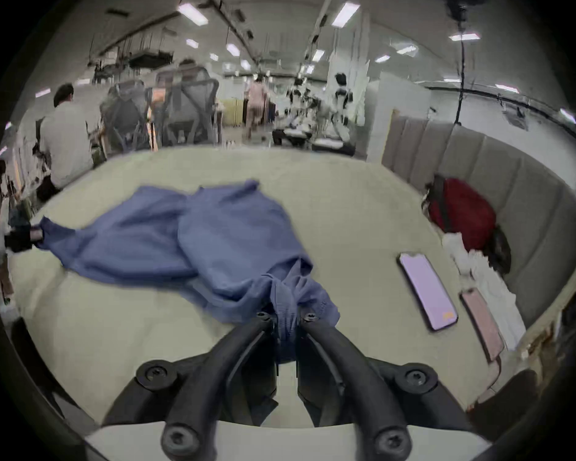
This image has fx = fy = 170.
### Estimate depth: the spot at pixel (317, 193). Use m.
0.465 meters

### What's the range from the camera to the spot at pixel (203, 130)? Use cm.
105.1 centimeters

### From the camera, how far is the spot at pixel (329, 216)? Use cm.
37.4 centimeters

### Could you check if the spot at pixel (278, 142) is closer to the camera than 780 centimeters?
Yep

